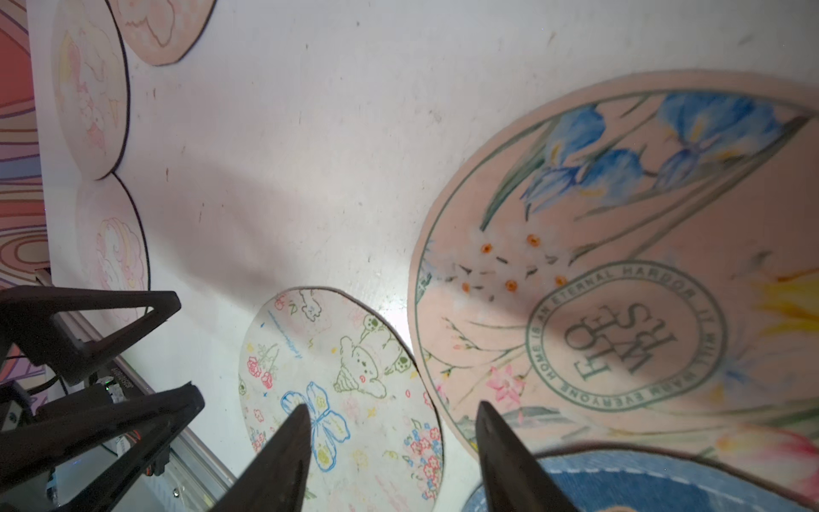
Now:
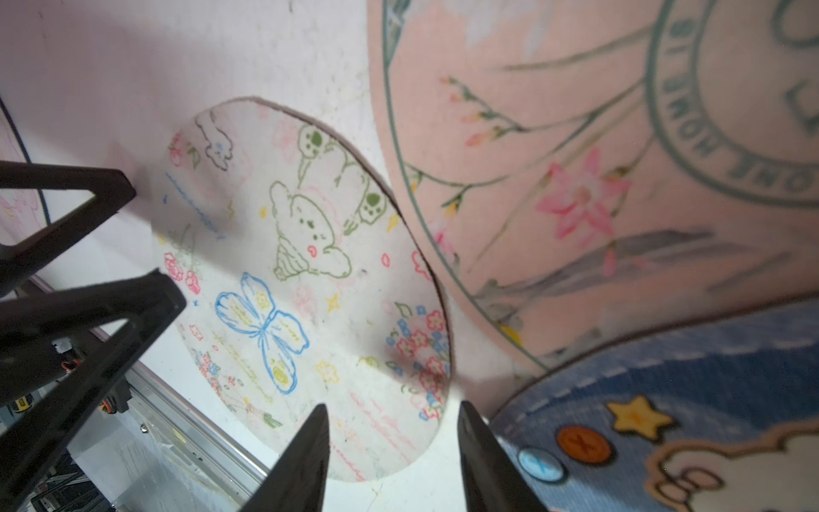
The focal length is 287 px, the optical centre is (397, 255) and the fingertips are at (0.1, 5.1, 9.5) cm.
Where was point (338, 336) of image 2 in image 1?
[372, 434]
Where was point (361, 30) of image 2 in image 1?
[404, 283]
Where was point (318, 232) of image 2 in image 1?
[368, 369]
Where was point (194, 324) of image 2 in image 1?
[258, 409]
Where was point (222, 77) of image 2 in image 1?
[322, 274]
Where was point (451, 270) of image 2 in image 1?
[444, 406]
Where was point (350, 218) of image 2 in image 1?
[389, 366]
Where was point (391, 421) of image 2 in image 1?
[402, 499]
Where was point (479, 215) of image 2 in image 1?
[459, 381]
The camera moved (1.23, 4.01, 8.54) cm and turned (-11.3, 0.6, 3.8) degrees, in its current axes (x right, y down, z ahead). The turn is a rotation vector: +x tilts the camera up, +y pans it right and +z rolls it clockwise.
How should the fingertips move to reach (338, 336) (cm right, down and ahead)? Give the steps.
In image 1: (372, 434)
Lens distortion: small
With the camera's turn undone = (372, 434) rotated by (11.3, -0.6, -3.8) degrees = (380, 364)
Shift in x = 380 - 338 = 42 px
Pixels from centre = 380 - 397 = -17 px
Depth = (focal length * move right - pixels from centre * move ahead) / shift = (287 * 1.23 - (-17) * 8.54) / 42 = (353.01 - (-145.18)) / 42 = 498.19 / 42 = 11.9 cm
Right of the camera ~ -2.4 cm
Down from the camera ~ 3.1 cm
Offset = (right, down, depth) - fingertips = (-2.4, 3.1, 11.9) - (0.1, 5.1, 9.5) = (-2.5, -2.0, 2.4) cm
If I closed now, would that point be between the fingertips? no
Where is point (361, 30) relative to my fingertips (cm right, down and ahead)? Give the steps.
In image 1: (404, 283)
Lens distortion: small, but non-square pixels can throw off triangulation
Depth by eye ~ 7.8 cm
Right of the camera ~ -1.0 cm
Down from the camera ~ -5.7 cm
Offset = (right, down, depth) - fingertips = (-1.0, -5.7, 7.8) - (0.1, 5.1, 9.5) = (-1.1, -10.8, -1.7) cm
If I closed now, would that point be between the fingertips? no
